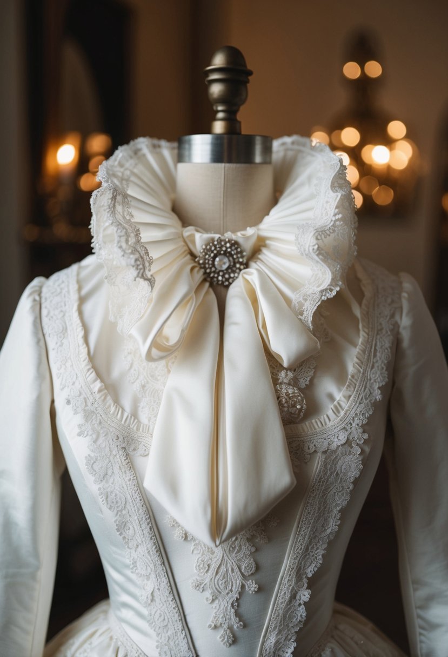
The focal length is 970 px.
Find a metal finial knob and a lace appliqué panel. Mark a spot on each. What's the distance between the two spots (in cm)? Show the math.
Metal finial knob: pixel (227, 88), depth ≈ 110.2 cm
Lace appliqué panel: pixel (226, 572), depth ≈ 102.6 cm
Difference across the image ≈ 52.9 cm
Depth difference = 110.2 - 102.6 = 7.6 cm
Straight-line distance = √(difference across the image² + depth difference²) = √(52.9² + 7.6²) = 53.4 cm
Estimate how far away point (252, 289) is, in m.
1.090
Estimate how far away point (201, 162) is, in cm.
113.8
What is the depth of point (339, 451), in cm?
104.8
